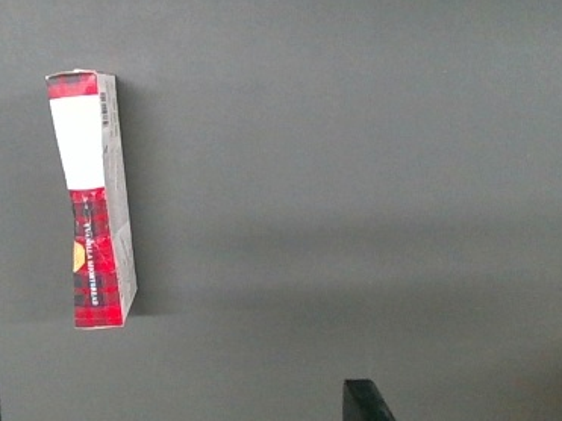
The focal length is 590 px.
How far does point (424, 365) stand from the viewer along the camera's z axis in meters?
0.59

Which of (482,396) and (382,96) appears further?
(482,396)

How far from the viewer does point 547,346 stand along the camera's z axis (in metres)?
0.60

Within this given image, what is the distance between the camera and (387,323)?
1.897 ft

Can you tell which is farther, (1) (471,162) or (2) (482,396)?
(2) (482,396)

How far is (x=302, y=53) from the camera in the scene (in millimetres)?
509

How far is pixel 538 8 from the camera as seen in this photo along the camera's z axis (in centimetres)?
52.7

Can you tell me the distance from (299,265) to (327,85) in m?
0.17

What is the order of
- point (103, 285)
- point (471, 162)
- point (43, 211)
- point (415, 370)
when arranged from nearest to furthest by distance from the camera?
point (103, 285) < point (43, 211) < point (471, 162) < point (415, 370)

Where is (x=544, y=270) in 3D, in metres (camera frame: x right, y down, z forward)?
(0.244, 0.056, 0.584)

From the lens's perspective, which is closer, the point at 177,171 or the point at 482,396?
the point at 177,171

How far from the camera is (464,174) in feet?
1.81

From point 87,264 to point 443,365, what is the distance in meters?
0.36

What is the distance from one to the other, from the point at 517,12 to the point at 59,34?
0.39 m

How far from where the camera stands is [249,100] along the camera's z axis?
513mm

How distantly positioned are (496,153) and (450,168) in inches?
1.67

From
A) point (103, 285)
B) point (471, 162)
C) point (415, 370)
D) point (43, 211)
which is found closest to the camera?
point (103, 285)

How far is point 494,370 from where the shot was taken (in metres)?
0.60

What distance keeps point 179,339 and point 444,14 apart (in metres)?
0.38

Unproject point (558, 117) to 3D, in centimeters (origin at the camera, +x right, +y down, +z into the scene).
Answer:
(24.4, -8.3, 55.1)

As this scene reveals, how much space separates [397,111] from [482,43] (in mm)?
91

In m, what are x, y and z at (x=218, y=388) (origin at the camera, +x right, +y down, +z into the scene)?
(-0.062, 0.173, 0.573)

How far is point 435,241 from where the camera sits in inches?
22.20
